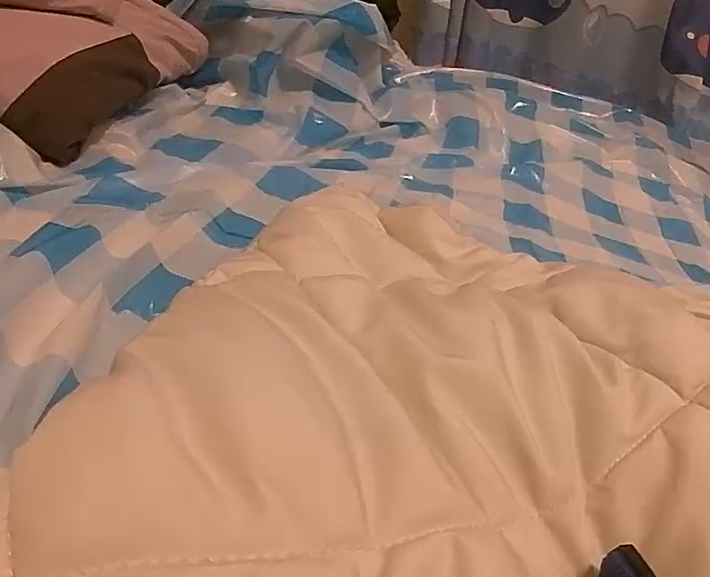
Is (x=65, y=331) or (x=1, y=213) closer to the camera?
(x=65, y=331)

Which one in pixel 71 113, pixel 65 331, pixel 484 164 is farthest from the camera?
pixel 484 164

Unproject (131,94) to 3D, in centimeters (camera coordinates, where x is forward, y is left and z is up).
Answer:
(51.7, 22.8, 20.8)

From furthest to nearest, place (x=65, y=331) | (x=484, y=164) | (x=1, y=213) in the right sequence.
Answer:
1. (x=484, y=164)
2. (x=1, y=213)
3. (x=65, y=331)

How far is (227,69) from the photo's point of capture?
0.65 metres

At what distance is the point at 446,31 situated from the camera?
1035 mm

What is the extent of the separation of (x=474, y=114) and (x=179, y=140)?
40.6 cm

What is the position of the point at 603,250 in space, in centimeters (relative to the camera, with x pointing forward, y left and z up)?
(54.3, -25.9, 4.9)

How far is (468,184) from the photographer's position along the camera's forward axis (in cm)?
61.4

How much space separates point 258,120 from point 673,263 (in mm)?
503

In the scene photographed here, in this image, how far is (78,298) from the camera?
25.9cm

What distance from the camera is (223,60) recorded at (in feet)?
2.15

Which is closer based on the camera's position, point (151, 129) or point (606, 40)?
point (151, 129)

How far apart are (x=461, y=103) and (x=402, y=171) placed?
0.751 feet

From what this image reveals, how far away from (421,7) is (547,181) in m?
0.56

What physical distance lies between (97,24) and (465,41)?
0.79 meters

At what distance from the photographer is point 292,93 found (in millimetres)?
651

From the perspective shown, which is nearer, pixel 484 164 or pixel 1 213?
pixel 1 213

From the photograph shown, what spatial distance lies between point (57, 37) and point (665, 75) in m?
1.07

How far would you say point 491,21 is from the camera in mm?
1044

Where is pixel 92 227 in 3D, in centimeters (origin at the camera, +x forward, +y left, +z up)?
(32.1, 16.4, 4.4)

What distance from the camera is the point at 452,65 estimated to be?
1.08 meters

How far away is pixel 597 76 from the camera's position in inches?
41.58
